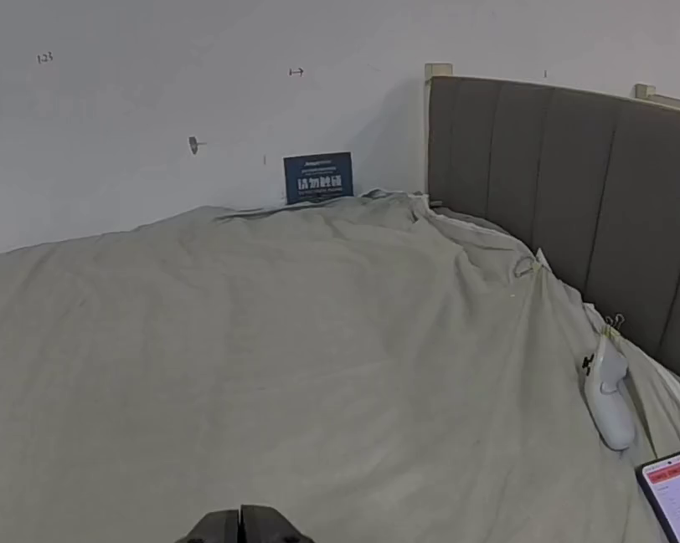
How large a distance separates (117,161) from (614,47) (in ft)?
5.03

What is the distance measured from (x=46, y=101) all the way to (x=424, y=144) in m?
0.98

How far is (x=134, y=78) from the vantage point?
101.7 cm

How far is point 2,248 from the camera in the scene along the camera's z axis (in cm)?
106.4

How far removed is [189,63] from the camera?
1.04 m

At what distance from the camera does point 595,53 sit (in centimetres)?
129.0

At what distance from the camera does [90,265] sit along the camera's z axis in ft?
2.80

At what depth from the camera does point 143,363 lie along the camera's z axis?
0.55m

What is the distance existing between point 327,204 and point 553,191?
60.5cm

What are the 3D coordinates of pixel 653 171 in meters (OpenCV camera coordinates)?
(0.379, -0.122, 0.493)

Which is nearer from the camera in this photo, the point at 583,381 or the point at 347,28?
the point at 583,381

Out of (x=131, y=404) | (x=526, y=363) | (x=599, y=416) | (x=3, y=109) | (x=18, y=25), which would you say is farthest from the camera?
(x=3, y=109)

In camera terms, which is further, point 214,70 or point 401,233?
point 214,70

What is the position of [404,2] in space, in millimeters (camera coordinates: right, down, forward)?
(189, -690, 1113)

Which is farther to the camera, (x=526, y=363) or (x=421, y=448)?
(x=526, y=363)

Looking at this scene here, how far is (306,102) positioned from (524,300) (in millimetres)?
766

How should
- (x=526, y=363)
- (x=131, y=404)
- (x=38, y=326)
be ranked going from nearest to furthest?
(x=131, y=404)
(x=526, y=363)
(x=38, y=326)

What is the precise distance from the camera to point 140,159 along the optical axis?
43.12 inches

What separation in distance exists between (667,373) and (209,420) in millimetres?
513

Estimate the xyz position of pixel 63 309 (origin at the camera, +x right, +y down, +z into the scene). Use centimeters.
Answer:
(-44.9, 5.8, 68.5)

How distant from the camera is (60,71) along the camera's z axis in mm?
955

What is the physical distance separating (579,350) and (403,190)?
834 millimetres

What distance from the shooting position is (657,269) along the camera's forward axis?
0.50 metres
